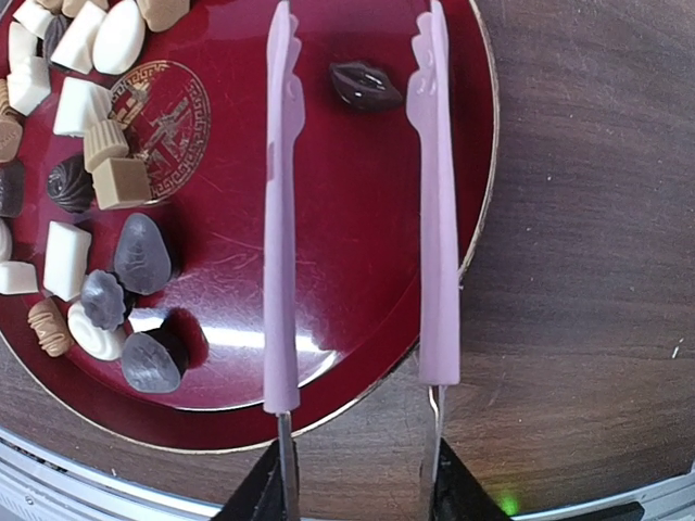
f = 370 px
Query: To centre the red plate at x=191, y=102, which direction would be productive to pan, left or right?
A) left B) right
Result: A
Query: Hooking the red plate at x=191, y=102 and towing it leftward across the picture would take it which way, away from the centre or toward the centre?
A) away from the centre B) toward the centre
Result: A
